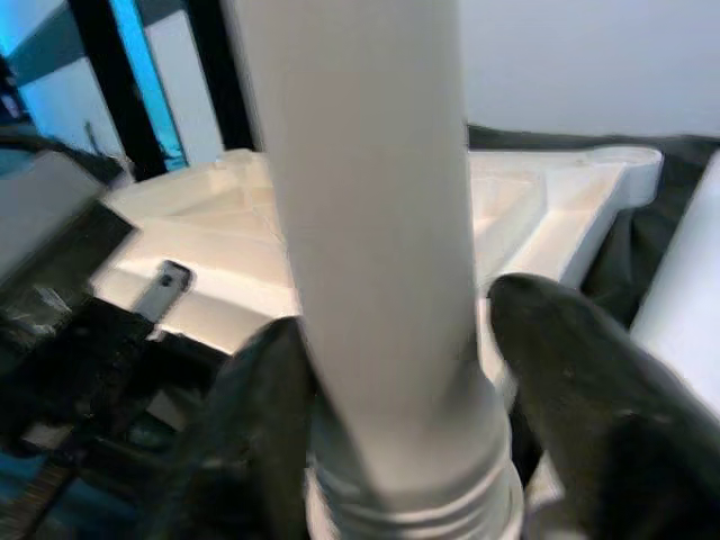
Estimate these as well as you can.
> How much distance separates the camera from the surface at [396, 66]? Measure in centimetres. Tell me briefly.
Measured from the camera, the surface at [396, 66] is 6.3 cm away.
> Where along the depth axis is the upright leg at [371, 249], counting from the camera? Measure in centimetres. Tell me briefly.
Seen from the camera, the upright leg at [371, 249] lies at a depth of 7.1 cm.
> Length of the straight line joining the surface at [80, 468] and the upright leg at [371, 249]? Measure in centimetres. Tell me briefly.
The surface at [80, 468] and the upright leg at [371, 249] are 11.7 cm apart.
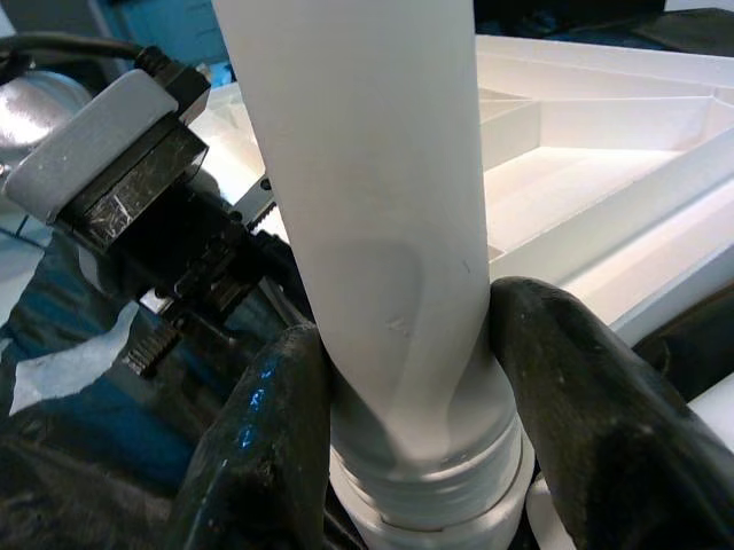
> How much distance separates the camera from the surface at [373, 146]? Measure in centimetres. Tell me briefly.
Measured from the camera, the surface at [373, 146] is 6.6 cm away.
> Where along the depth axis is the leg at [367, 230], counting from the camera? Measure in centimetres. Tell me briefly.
Seen from the camera, the leg at [367, 230] lies at a depth of 7.1 cm.
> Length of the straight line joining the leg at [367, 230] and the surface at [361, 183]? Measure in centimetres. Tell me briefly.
The leg at [367, 230] and the surface at [361, 183] are 0.7 cm apart.
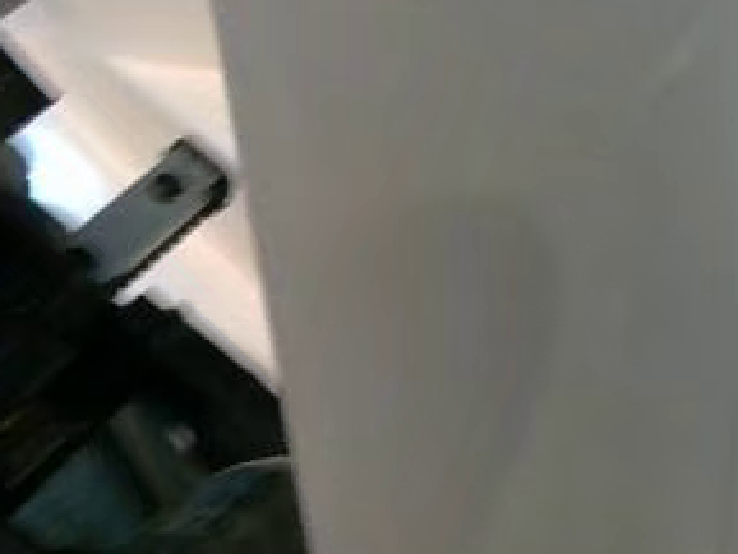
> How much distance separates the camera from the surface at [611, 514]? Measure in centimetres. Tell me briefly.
Measured from the camera, the surface at [611, 514] is 6.4 cm away.
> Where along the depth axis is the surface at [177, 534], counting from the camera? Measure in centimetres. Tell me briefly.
Seen from the camera, the surface at [177, 534] lies at a depth of 7.6 cm.
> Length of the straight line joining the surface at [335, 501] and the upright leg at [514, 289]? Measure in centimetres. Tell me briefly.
The surface at [335, 501] and the upright leg at [514, 289] are 2.1 cm apart.
